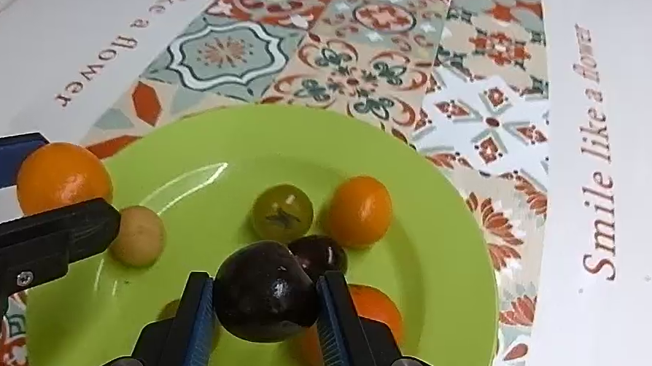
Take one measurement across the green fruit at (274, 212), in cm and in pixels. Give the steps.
Physical size ≈ 3.0 cm
Edges: (251, 208), (314, 219)
Size in the image = √((314 - 251)² + (219 - 208)²) = 64 px
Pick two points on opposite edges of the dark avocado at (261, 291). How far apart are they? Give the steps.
Physical size ≈ 2.7 cm
Edges: (238, 250), (288, 338)
Size in the image = √((288 - 238)² + (338 - 250)²) = 101 px
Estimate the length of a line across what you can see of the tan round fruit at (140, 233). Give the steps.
Physical size ≈ 3.1 cm
Edges: (130, 268), (149, 208)
Size in the image = √((149 - 130)² + (268 - 208)²) = 63 px
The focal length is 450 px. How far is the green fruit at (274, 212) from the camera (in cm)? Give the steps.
Distance = focal length × physical size / size in the image = 450 × 3.0 / 64 = 21.1 cm
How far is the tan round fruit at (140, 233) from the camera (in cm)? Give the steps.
Distance = focal length × physical size / size in the image = 450 × 3.1 / 63 = 22.1 cm
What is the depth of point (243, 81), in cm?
30.9
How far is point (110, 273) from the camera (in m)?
0.210
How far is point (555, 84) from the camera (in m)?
0.289
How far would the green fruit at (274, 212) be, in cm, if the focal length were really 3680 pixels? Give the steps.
Distance = focal length × physical size / size in the image = 3680 × 3.0 / 64 = 172.5 cm
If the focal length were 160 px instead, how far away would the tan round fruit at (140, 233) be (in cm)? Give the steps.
Distance = focal length × physical size / size in the image = 160 × 3.1 / 63 = 7.9 cm
